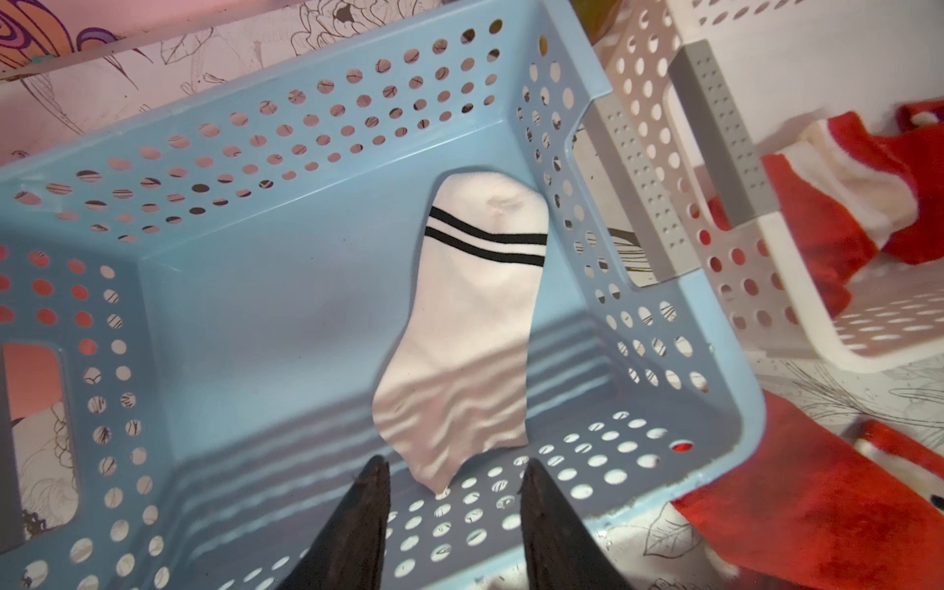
1. Camera view: the blue basket seen at 307,127 left or right of the gripper?
Left.
2. Would the blue basket seen at 307,127 remain out ahead of the end effector after it moves 7 cm forward? Write 1 for yes and 0 for no.
1
3. In its own camera frame, must the tool tip rise or drop to point straight at the blue basket seen at 307,127?
Up.
